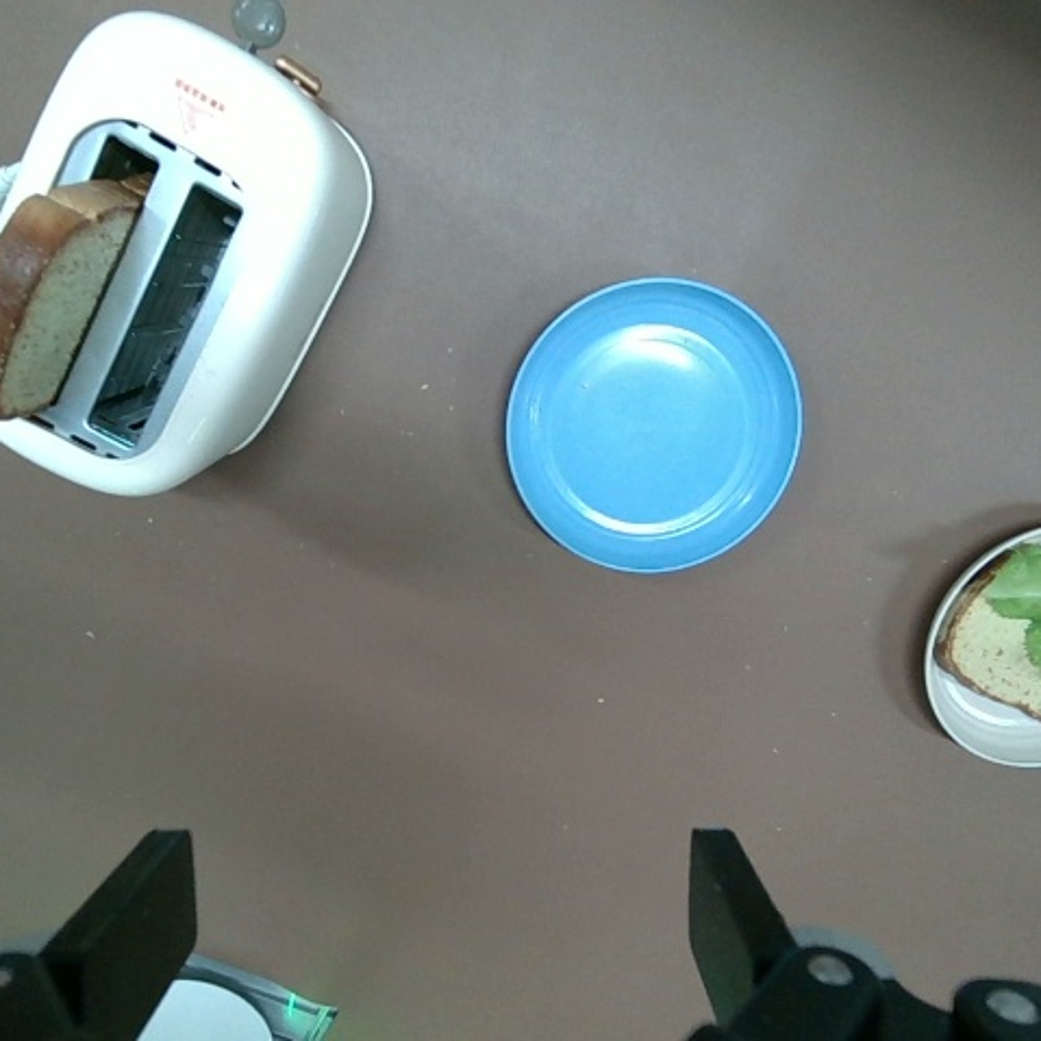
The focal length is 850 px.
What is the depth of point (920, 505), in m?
0.611
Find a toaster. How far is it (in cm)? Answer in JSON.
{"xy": [246, 235], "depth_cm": 38.8}
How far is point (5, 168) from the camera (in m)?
0.520
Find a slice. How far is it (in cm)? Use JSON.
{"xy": [59, 248], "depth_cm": 32.7}
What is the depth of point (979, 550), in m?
0.623
